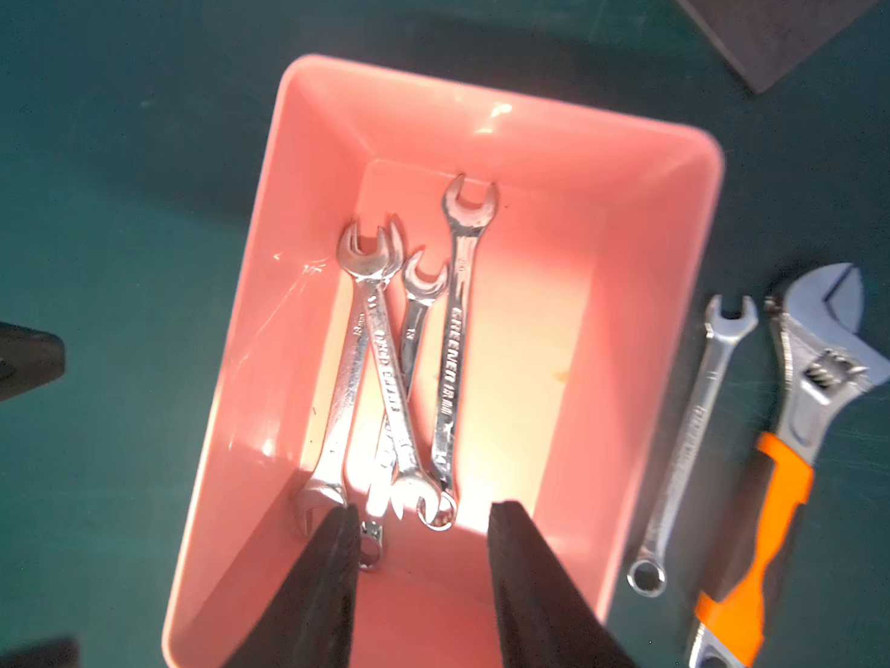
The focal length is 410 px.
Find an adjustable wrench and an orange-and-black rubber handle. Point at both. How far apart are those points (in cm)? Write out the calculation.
Adjustable wrench: pixel (831, 365), depth ≈ 19.5 cm
Orange-and-black rubber handle: pixel (751, 554), depth ≈ 19.7 cm
Gap in the image plane ≈ 9.4 cm
Depth gap = 19.7 − 19.5 = 0.2 cm
Straight-line distance = √(gap in the image plane² + depth gap²) = √(9.4² + 0.2²) = 9.4 cm
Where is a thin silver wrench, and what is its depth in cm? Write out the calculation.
Pixel: (726, 330)
Edges: (648, 597), (731, 319)
Apparent span = √((731 − 648)² + (597 − 319)²) = 290 px
Actual span ≈ 14.2 cm
Depth = focal length × actual span / apparent span = 410 × 14.2 / 290 = 20.1 cm
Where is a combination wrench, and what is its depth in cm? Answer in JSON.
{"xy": [373, 270], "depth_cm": 22.8}
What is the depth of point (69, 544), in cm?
26.6
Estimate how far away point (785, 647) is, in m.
0.206
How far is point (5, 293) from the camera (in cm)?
27.1
